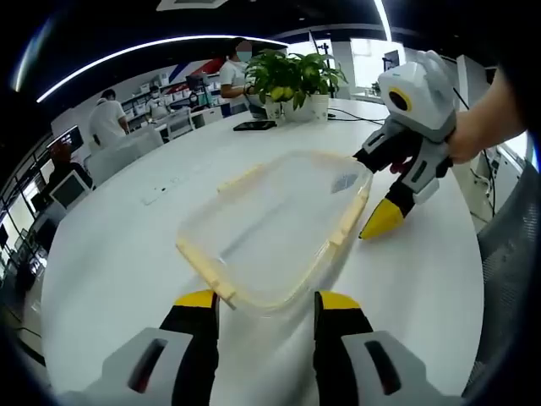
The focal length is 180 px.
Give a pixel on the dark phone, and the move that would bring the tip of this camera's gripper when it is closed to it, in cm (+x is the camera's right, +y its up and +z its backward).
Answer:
(254, 125), offset (-4.8, 37.5, -51.2)

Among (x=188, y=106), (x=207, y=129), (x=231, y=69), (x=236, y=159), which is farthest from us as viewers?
(x=188, y=106)

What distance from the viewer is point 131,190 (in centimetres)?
39.9

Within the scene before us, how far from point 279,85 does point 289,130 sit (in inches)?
7.40

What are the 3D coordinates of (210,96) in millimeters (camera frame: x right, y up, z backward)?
(-1450, 2861, -3718)

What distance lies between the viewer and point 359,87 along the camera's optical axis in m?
3.600

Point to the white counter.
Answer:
[110,245]

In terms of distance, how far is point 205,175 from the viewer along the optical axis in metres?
0.364

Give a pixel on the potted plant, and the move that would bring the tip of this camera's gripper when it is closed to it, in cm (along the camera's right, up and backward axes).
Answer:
[296,80], offset (10.5, 50.3, -37.9)

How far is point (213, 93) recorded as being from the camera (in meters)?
4.205

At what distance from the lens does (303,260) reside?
0.516 ft

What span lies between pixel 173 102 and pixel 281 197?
5.312m

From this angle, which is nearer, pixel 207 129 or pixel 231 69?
pixel 207 129

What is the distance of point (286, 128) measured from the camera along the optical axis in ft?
1.888

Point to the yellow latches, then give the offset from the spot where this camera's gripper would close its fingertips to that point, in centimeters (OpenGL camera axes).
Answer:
(349, 217), offset (6.2, 4.5, 0.4)

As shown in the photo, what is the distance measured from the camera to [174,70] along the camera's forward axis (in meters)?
3.651

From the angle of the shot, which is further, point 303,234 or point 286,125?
point 286,125

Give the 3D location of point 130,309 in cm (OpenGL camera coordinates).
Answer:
(-15.9, -11.6, -13.7)

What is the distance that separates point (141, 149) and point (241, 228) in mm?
938

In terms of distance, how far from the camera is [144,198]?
343 millimetres

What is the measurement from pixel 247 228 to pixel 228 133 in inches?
22.69
